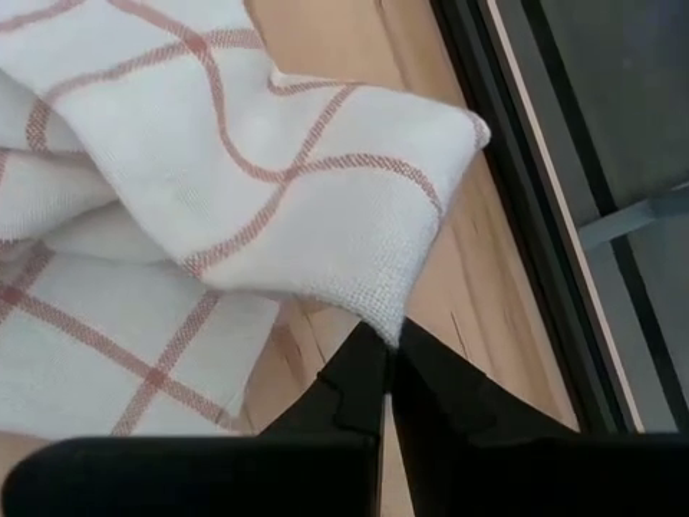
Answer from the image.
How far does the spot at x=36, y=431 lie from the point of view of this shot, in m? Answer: 0.173
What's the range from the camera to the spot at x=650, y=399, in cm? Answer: 150.7
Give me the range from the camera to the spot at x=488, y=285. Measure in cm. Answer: 25.9
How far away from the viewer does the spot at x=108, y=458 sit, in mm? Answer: 35
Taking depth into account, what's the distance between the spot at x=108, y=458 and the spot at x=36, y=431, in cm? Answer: 17.7
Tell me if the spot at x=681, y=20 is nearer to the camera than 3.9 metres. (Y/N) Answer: Y
